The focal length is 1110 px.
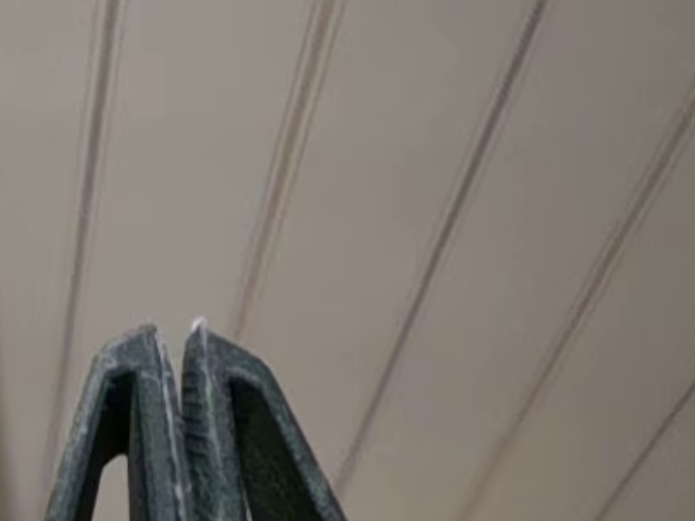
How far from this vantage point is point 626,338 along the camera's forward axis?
0.897 m

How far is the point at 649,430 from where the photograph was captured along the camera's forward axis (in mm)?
978

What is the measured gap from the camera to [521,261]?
2.720ft

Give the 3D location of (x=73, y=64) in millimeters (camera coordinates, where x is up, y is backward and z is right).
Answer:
(120, -671, -166)

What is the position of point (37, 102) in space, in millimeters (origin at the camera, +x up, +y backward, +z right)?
(100, -681, -193)

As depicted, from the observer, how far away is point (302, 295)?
0.824 metres

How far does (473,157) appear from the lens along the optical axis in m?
0.764

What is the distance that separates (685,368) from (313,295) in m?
0.306

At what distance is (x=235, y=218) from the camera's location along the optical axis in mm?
768

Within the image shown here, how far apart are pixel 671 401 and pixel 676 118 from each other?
0.276 m

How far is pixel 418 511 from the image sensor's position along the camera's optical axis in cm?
101.1

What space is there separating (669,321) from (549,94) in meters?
0.240

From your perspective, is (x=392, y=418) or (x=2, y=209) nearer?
(x=2, y=209)

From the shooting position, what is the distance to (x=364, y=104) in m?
0.725

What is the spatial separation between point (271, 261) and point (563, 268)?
0.675 feet

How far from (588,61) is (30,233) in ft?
1.199

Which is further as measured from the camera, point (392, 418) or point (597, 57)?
point (392, 418)

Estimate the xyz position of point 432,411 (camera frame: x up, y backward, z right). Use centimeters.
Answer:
(-12.2, -92.4, 6.4)

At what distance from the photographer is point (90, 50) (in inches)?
26.23

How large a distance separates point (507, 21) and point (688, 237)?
23.1cm
